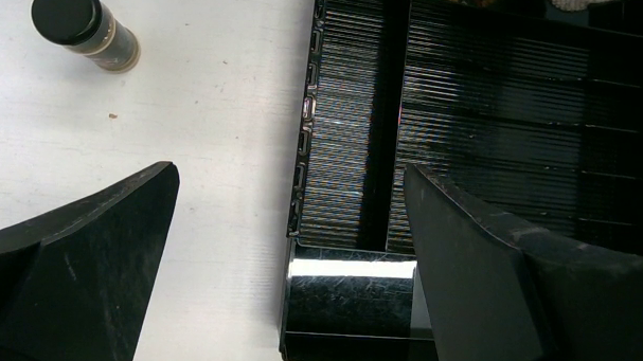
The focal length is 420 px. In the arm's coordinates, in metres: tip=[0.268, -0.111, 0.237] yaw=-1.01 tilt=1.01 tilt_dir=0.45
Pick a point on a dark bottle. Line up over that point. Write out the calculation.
Dark bottle: pixel (70, 16)
Going straight down, the gripper lands at: (255, 173)
Gap right in the picture ≈ -0.121 m
Gap up in the picture ≈ 0.095 m
Picture right, in the arm's axes = (cos(yaw), sin(yaw)) = (cos(-1.01), sin(-1.01)) = (0.532, -0.847)
Picture up, in the arm's axes = (-sin(yaw), cos(yaw)) = (0.847, 0.532)
Move = gap right * picture right + gap up * picture up = -0.121 * (0.532, -0.847) + 0.095 * (0.847, 0.532) = (0.016, 0.153) m
Goal = tip + move = (0.268, -0.111) + (0.016, 0.153) = (0.284, 0.042) m
Distance to move = sqrt(0.016^2 + 0.153^2) = 0.154 m
Lined up to begin with (within 0.02 m)? 0.154 >= 0.02, so no
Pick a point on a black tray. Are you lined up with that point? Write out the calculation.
Black tray: pixel (517, 100)
Going straight down, the gripper lands at: (255, 173)
Gap right in the picture ≈ 0.245 m
Gap up in the picture ≈ 0.070 m
Picture right, in the arm's axes = (cos(yaw), sin(yaw)) = (cos(-1.01), sin(-1.01)) = (0.532, -0.847)
Picture up, in the arm's axes = (-sin(yaw), cos(yaw)) = (0.847, 0.532)
Move = gap right * picture right + gap up * picture up = 0.245 * (0.532, -0.847) + 0.070 * (0.847, 0.532) = (0.190, -0.170) m
Goal = tip + move = (0.268, -0.111) + (0.190, -0.170) = (0.458, -0.281) m
Distance to move = sqrt(0.190^2 + (-0.170)^2) = 0.255 m
Lined up (within 0.02 m)? 0.255 >= 0.02, so no
